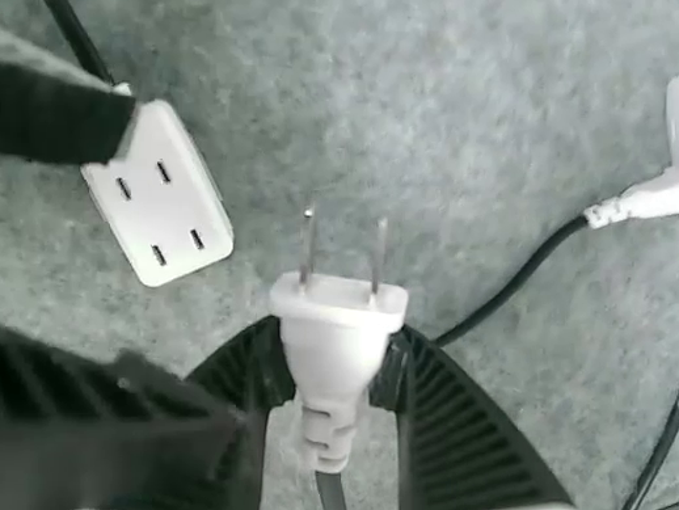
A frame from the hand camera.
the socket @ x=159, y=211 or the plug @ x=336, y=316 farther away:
The socket.
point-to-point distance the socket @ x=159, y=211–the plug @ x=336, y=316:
3.5 in.
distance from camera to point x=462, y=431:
3.7 in.
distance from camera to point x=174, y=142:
6.8 in.
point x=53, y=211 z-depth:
7.5 in.
